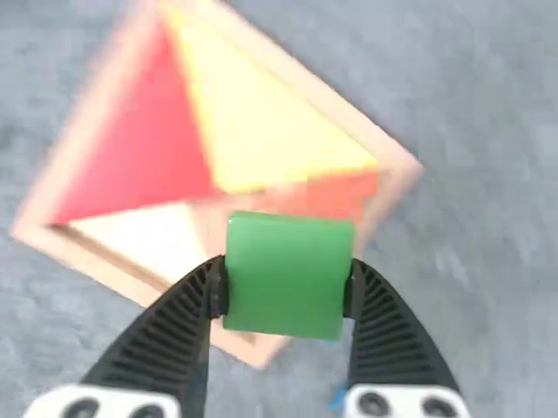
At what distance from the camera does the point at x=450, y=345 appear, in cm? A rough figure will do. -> roughly 21 cm
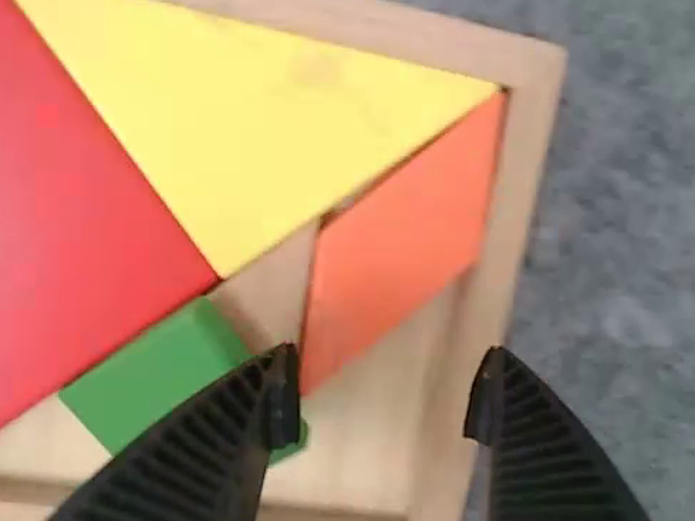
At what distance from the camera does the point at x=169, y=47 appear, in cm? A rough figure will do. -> roughly 12 cm
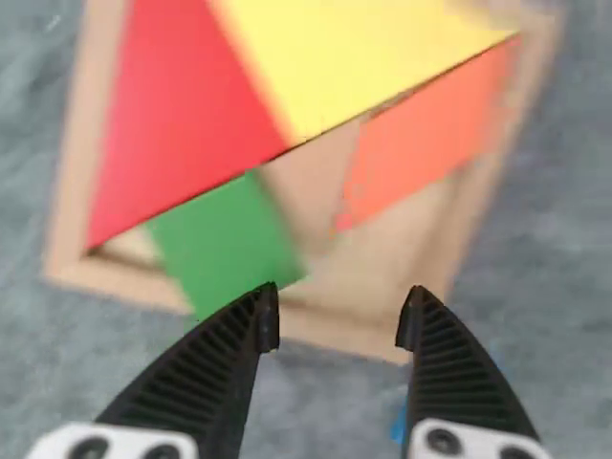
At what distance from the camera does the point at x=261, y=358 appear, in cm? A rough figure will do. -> roughly 15 cm
